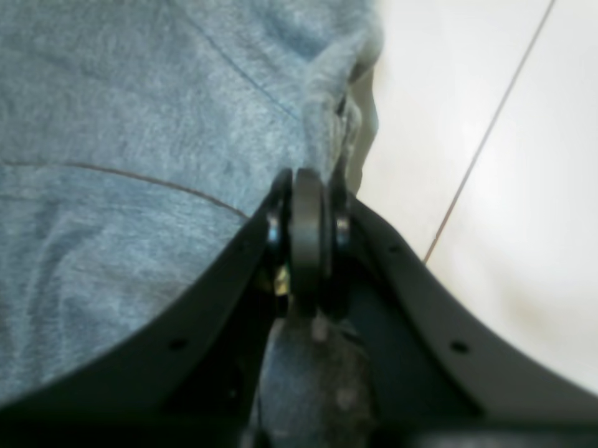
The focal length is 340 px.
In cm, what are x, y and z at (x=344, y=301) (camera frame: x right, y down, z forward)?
(1.3, 2.2, 9.8)

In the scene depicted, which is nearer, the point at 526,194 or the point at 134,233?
the point at 526,194

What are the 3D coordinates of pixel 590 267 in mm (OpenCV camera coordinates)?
(102, 15, 113)

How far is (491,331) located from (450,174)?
8.3 cm

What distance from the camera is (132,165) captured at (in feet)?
0.61

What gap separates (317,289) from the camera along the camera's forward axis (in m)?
0.09

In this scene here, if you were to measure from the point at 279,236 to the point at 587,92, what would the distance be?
0.404ft

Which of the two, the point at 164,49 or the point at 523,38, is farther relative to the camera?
the point at 164,49

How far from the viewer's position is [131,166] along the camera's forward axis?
7.28 inches

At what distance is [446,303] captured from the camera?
0.07m

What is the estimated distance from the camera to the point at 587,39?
118 millimetres

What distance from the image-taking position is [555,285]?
115mm

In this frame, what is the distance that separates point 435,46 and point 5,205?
24.5cm

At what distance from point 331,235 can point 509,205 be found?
7.5 centimetres

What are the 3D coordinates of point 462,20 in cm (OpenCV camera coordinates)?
(6.5, -8.1, 13.2)

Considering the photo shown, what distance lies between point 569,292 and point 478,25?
106 mm

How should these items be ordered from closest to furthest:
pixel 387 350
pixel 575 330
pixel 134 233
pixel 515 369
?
pixel 515 369 < pixel 387 350 < pixel 575 330 < pixel 134 233

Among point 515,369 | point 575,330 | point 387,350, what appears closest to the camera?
point 515,369

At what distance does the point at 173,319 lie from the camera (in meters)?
0.06

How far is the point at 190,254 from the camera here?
168mm

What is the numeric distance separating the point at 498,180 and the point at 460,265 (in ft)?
0.11

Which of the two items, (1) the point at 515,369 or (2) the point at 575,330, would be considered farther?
(2) the point at 575,330

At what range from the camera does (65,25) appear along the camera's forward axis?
0.20m
